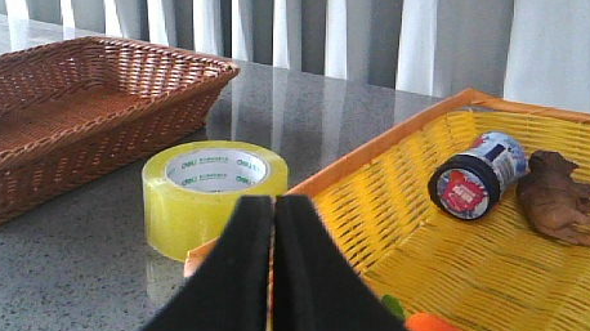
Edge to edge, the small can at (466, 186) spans 4cm.
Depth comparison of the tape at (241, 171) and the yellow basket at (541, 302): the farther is the tape.
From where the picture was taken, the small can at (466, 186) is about 48cm away.
